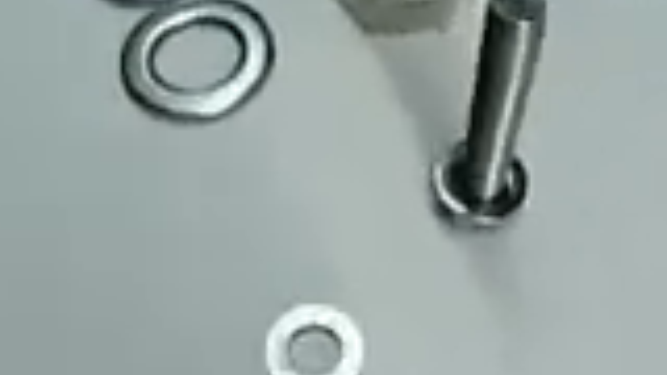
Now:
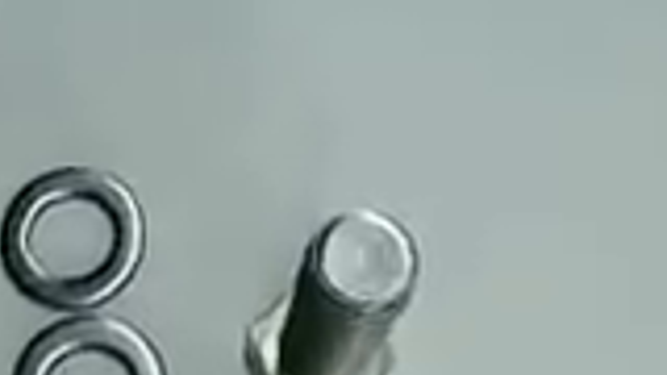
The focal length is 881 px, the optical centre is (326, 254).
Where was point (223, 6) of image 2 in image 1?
out of view
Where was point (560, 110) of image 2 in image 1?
out of view
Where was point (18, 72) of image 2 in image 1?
out of view
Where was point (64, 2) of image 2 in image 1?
out of view
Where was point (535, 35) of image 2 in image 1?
out of view
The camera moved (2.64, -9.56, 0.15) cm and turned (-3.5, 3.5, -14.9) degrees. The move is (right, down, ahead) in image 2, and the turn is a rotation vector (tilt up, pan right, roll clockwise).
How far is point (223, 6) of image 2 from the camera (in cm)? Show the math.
In image 1: out of view, so can't triangulate
Estimated depth ≈ 23.8 cm
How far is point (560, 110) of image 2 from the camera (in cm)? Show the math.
In image 1: out of view, so can't triangulate
Estimated depth ≈ 24.0 cm
